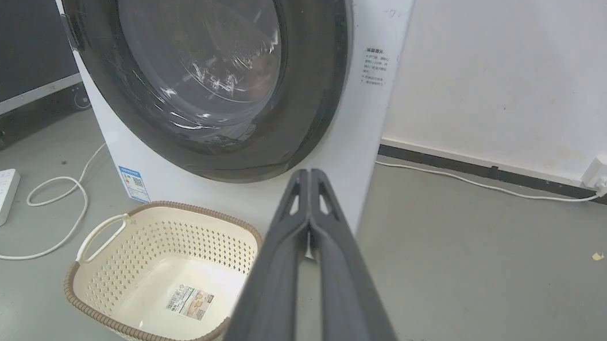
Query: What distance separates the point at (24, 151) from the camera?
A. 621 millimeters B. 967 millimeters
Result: B
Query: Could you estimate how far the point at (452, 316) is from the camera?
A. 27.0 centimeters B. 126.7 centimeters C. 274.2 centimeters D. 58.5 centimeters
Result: D
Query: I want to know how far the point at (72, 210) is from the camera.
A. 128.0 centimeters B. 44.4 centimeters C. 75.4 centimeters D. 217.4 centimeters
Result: C
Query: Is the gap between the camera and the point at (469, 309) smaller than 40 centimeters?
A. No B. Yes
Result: A
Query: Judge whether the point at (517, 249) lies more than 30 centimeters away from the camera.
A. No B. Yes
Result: B
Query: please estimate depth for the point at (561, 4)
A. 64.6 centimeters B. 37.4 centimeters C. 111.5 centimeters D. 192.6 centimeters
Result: A
